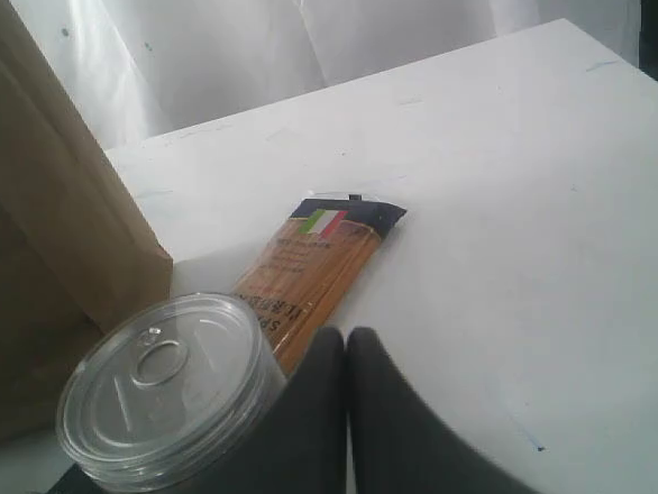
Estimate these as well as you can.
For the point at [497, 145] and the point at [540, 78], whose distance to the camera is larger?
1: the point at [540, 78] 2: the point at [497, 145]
1
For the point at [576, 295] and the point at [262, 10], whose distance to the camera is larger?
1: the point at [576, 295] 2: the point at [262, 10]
2
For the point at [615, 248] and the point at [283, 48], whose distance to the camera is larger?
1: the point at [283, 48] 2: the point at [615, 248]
1
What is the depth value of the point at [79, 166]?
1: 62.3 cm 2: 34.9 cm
2
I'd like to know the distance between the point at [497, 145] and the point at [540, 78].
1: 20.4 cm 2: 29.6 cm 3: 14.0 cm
3
